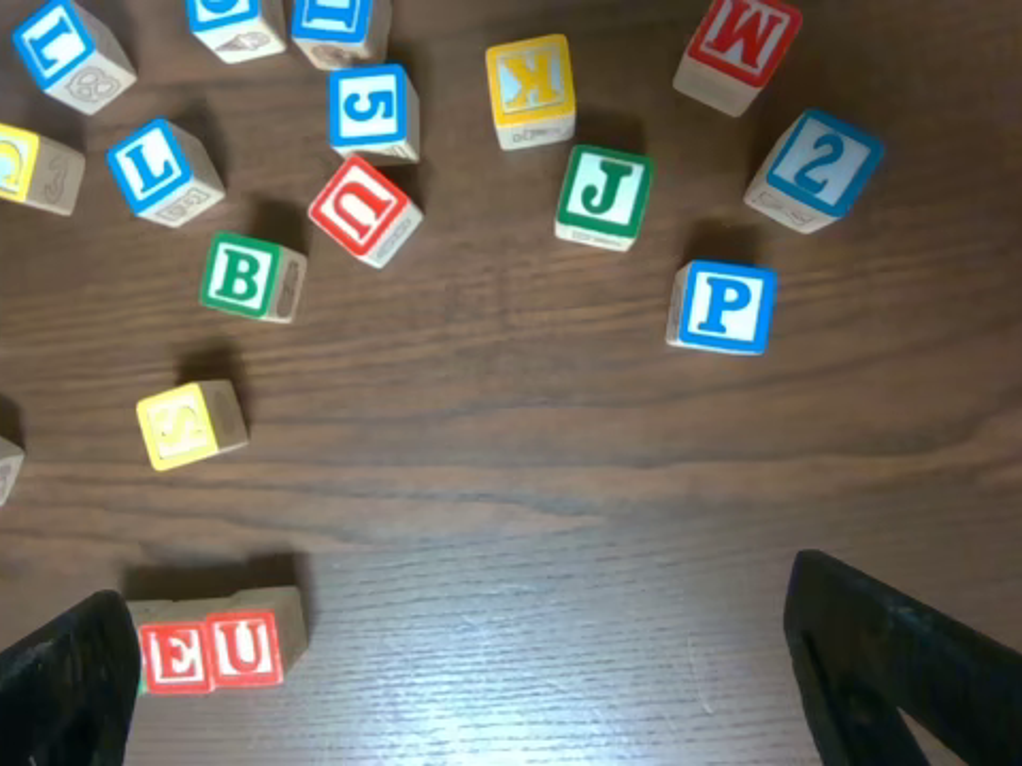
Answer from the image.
If the yellow block at (526,64) and the yellow-faced cube at (192,422) were accidentally swapped, on which side of the yellow-faced cube at (192,422) would the yellow block at (526,64) then be, left or right?
Left
Suppose the yellow-faced cube at (192,422) leans over sideways onto the yellow block at (526,64). Which side of the yellow-faced cube at (192,422) should be propped, left or right, camera's view?
Right
